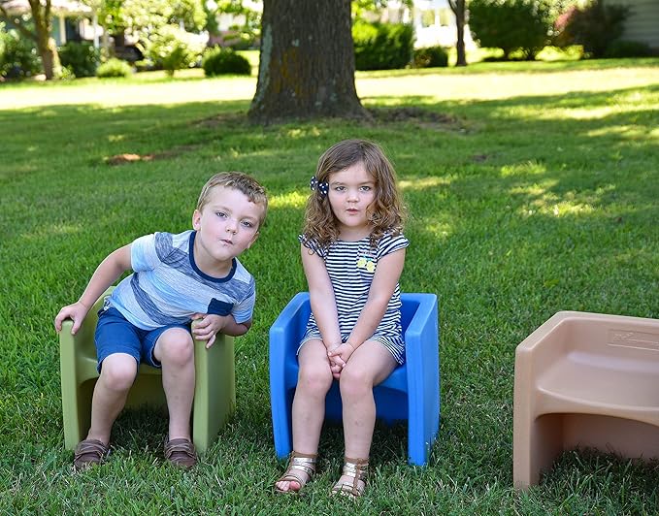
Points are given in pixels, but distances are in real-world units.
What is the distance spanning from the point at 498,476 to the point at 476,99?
11138mm

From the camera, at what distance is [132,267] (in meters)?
3.04

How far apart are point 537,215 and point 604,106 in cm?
624

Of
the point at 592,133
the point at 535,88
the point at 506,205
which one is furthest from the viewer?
the point at 535,88

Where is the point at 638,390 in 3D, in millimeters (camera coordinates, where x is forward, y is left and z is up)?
(2693, -921, -395)

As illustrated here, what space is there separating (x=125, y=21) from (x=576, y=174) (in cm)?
2477

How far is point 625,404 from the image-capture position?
8.29 feet

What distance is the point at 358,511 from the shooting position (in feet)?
8.21

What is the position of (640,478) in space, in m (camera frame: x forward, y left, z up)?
(2.69, -0.93, -0.66)

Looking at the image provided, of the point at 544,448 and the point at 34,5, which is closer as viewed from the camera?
the point at 544,448

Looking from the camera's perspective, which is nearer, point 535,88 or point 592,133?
point 592,133

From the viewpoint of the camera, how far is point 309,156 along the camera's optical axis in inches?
310

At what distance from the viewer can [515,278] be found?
4.58 m

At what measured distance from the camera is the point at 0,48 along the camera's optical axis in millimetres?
25875

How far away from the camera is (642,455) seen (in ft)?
9.22

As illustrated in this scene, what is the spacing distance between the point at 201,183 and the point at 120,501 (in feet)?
14.5

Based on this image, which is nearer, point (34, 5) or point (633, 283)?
point (633, 283)

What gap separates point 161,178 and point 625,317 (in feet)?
16.0

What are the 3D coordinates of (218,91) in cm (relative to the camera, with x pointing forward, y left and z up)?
(1773, 217, 327)

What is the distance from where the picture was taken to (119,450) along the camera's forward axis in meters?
2.92

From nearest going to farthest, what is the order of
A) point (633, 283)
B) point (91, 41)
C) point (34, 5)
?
point (633, 283), point (34, 5), point (91, 41)

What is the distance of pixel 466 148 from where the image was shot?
8305mm

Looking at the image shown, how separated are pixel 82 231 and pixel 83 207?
0.75 meters
